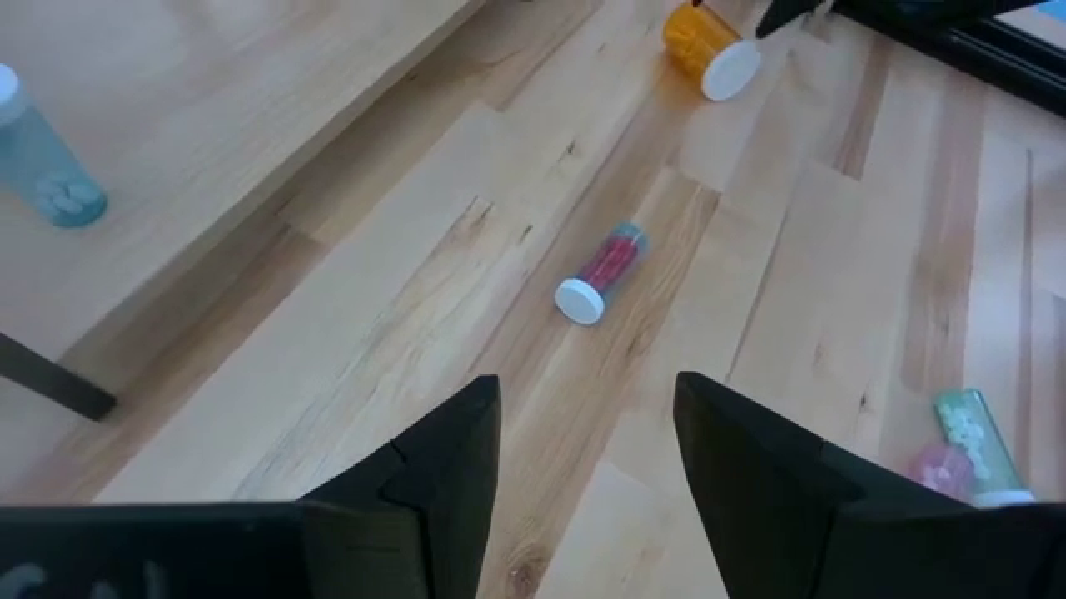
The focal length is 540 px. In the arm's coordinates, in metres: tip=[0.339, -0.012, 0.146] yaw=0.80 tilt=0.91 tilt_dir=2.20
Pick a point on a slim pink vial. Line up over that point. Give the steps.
Slim pink vial: at (603, 272)
Going straight down, the gripper lands at: (489, 523)
Offset right in the image ~ 0.053 m
Offset up in the image ~ 0.127 m
Image right, in the arm's axes = (cos(yaw), sin(yaw)) = (cos(0.80), sin(0.80)) = (0.697, 0.717)
Image up, in the arm's axes = (-sin(yaw), cos(yaw)) = (-0.717, 0.697)
Move = offset right * image right + offset up * image up = 0.053 * (0.697, 0.717) + 0.127 * (-0.717, 0.697) = (-0.054, 0.127) m
Goal = tip + move = (0.339, -0.012) + (-0.054, 0.127) = (0.285, 0.115) m
Distance to move = sqrt((-0.054)**2 + 0.127**2) = 0.138 m
Lined up already (within 0.02 m)? 0.138 >= 0.02, so no
